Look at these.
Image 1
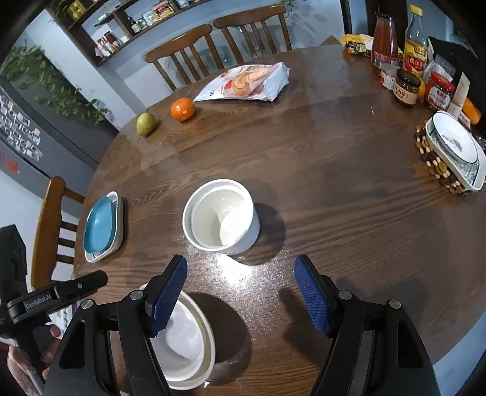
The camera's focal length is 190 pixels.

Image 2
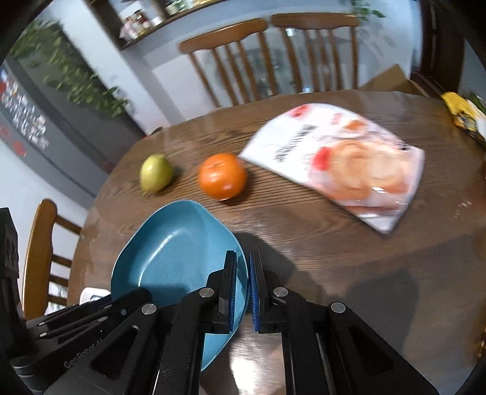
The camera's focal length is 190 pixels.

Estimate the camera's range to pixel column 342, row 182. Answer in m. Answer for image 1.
Close to 0.229 m.

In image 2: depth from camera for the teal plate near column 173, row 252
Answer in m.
Estimated at 0.163 m.

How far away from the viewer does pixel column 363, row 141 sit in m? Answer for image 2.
It's roughly 0.167 m from the lens.

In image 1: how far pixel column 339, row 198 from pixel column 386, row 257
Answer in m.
The distance is about 0.100 m.

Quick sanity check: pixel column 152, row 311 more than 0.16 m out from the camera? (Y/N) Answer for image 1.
N

